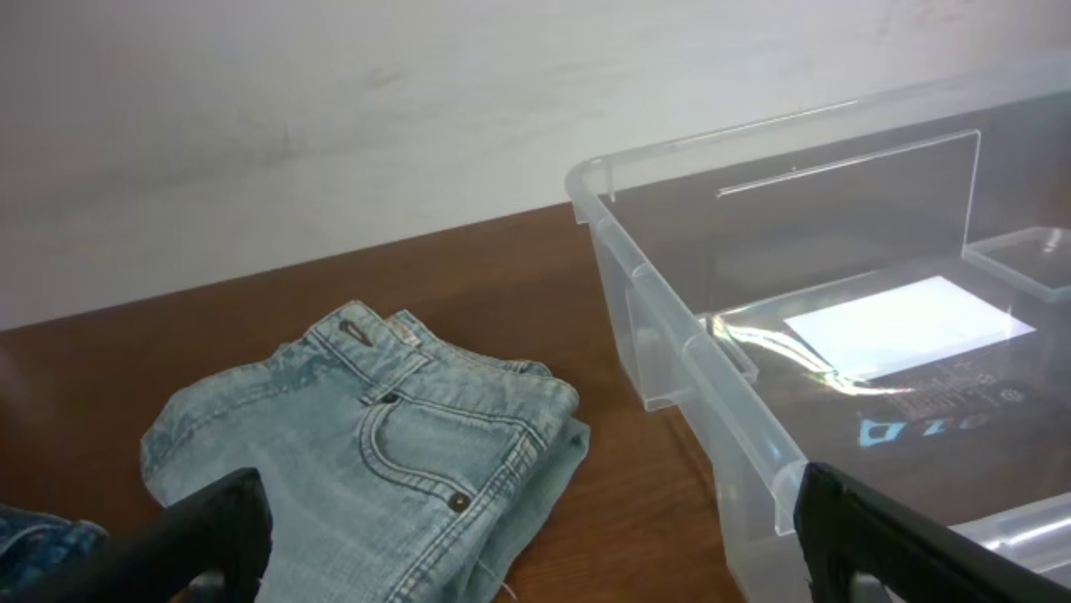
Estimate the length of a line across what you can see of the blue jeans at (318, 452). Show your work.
True size ≈ 25.6 cm
Edges: (143, 452), (584, 452)
Size in the image = 584 - 143 = 441 px
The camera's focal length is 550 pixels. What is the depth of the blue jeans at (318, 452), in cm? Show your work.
Depth = focal length * true size / size in the image = 550 * 25.6 / 441 = 31.9 cm
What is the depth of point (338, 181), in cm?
58.9
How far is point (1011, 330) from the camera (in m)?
0.337
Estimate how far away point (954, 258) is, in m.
0.410
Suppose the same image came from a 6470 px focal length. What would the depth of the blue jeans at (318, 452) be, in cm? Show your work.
Depth = focal length * true size / size in the image = 6470 * 25.6 / 441 = 375.6 cm
